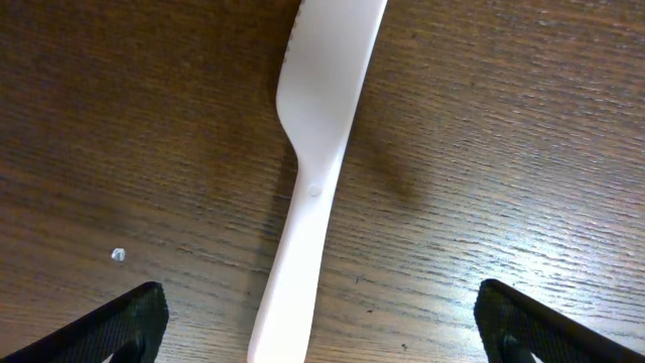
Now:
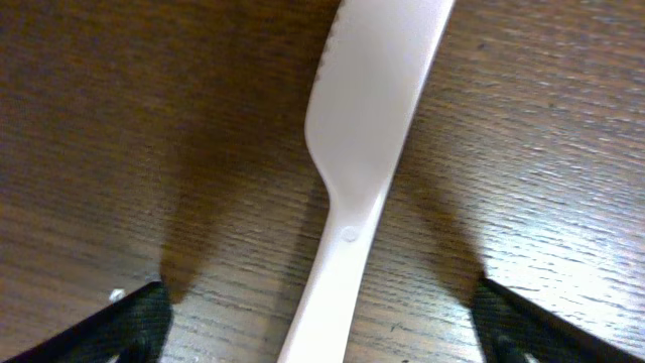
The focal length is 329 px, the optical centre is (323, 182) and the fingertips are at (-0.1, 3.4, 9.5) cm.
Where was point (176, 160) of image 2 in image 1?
[171, 132]
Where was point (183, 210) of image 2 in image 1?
[177, 175]
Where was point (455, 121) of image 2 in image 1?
[397, 97]
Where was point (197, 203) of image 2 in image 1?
[187, 169]
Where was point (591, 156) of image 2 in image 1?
[507, 126]
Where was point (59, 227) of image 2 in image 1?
[69, 193]
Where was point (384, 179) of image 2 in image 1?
[341, 144]
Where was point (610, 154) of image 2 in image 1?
[522, 124]
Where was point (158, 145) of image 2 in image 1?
[156, 119]
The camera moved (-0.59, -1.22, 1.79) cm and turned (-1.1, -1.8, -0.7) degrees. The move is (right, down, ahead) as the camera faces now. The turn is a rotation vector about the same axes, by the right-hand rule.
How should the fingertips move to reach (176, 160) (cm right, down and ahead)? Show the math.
In image 1: (171, 132)
Lens distortion: small
Without the rotation = (171, 132) rotated by (1.1, 1.8, 0.7) degrees = (184, 124)
Parallax in y = 124 - 160 = -36 px
Pixels from centre = 124 - 182 = -58 px
Depth = (focal length · move down - pixels from centre · move ahead) / parallax = (329 · (-1.22) - (-58) · 1.79) / (-36) = (-401.38 - (-103.82)) / (-36) = -297.56 / (-36) = 8.3 cm
Right of the camera = (x - centre x) · depth / focal length = (176 - 323) · 8.3 / 329 = -3.7 cm
Down from the camera = (y - centre y) · depth / focal length = (160 - 182) · 8.3 / 329 = -0.6 cm
From the fingertips = (right, down, depth) - fingertips = (-3.7, -0.6, 8.3) - (-0.1, 3.4, 9.5) = (-3.6, -4.0, -1.2) cm
Between the fingers? no
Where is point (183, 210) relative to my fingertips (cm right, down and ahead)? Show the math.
In image 1: (177, 175)
Lens distortion: small
Without the rotation = (177, 175) rotated by (1.1, 1.8, 0.7) degrees = (189, 167)
Parallax in y = 167 - 210 = -43 px
Pixels from centre = 167 - 182 = -15 px
Depth = (focal length · move down - pixels from centre · move ahead) / parallax = (329 · (-1.22) - (-15) · 1.79) / (-43) = (-401.38 - (-26.85)) / (-43) = -374.53 / (-43) = 8.7 cm
Right of the camera = (x - centre x) · depth / focal length = (183 - 323) · 8.7 / 329 = -3.7 cm
Down from the camera = (y - centre y) · depth / focal length = (210 - 182) · 8.7 / 329 = 0.7 cm
From the fingertips = (right, down, depth) - fingertips = (-3.7, 0.7, 8.7) - (-0.1, 3.4, 9.5) = (-3.6, -2.7, -0.8) cm
Between the fingers? no
